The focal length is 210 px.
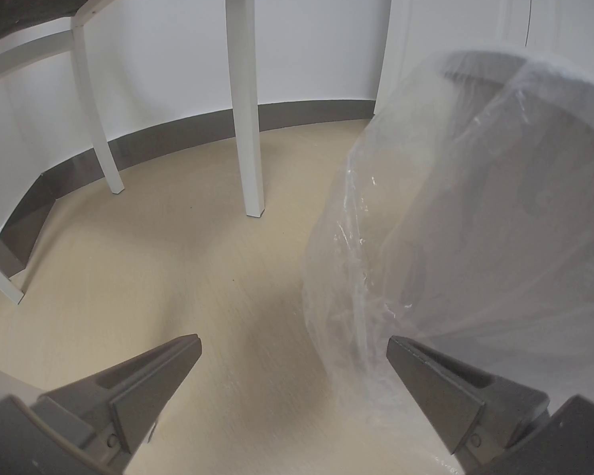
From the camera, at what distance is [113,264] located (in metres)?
0.256

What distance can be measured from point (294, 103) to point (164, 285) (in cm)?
71.4

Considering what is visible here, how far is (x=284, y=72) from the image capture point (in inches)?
22.50

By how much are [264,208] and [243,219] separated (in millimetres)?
47

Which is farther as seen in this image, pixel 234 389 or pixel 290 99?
pixel 290 99

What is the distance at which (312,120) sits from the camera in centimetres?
74.7

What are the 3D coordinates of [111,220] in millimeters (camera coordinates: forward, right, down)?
(324, -374, -34)

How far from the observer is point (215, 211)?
0.355 metres

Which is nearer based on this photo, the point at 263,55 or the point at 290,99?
the point at 263,55

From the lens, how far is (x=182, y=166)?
0.475 m

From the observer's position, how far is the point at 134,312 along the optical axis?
0.210m

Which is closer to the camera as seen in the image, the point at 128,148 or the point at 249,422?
the point at 249,422

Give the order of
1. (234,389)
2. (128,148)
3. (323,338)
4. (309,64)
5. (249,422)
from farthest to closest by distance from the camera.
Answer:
1. (309,64)
2. (128,148)
3. (323,338)
4. (234,389)
5. (249,422)

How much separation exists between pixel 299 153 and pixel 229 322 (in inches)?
18.60

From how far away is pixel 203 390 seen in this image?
0.537 feet

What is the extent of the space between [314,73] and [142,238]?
75.3cm

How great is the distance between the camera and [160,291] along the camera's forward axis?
0.235 m

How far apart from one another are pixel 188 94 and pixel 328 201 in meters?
0.504

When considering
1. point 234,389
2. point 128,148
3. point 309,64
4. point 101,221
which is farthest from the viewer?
point 309,64

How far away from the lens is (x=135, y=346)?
0.182 meters

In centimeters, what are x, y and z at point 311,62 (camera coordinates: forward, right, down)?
(58.9, 5.6, -61.5)

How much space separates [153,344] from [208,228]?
0.193 meters

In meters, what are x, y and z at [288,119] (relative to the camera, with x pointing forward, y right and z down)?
(0.695, -0.028, -0.433)
